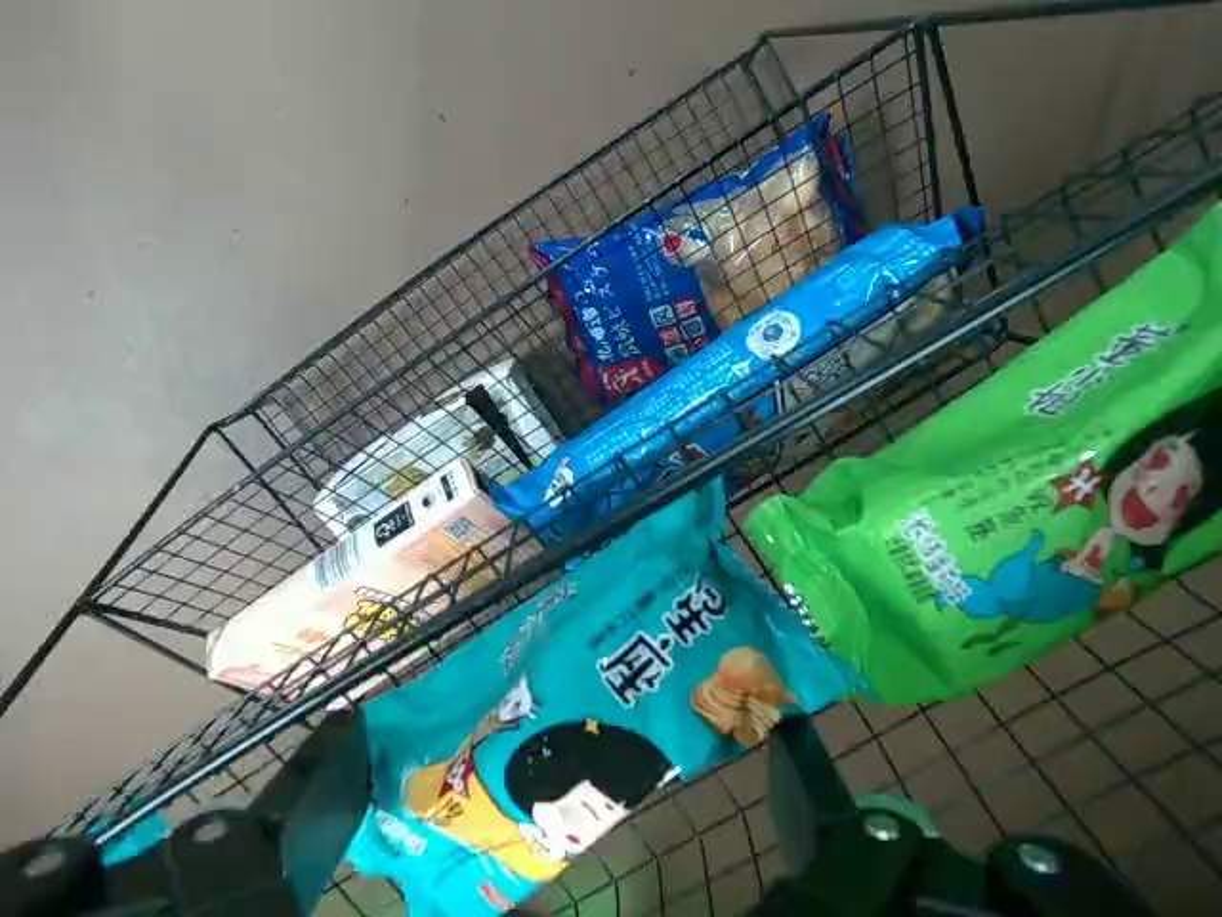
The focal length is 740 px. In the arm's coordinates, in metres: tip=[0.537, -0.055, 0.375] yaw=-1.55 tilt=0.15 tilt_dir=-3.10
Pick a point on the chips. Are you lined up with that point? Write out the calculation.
Chips: at (571, 698)
Where the gripper would land: (572, 720)
Gap right in the picture ≈ 0.000 m
Gap up in the picture ≈ 0.017 m
Picture right, in the arm's axes = (cos(yaw), sin(yaw)) = (cos(-1.55), sin(-1.55)) = (0.021, -1.000)
Picture up, in the arm's axes = (-sin(yaw), cos(yaw)) = (1.000, 0.021)
Move = gap right × picture right + gap up × picture up = 0.000 × (0.021, -1.000) + 0.017 × (1.000, 0.021) = (0.017, 0.000) m
Target = tip + move = (0.537, -0.055) + (0.017, 0.000) = (0.554, -0.055) m
Length of the move = √(0.017² + 0.000²) = 0.017 m
Lined up (within 0.02 m)? 0.017 < 0.02, so yes
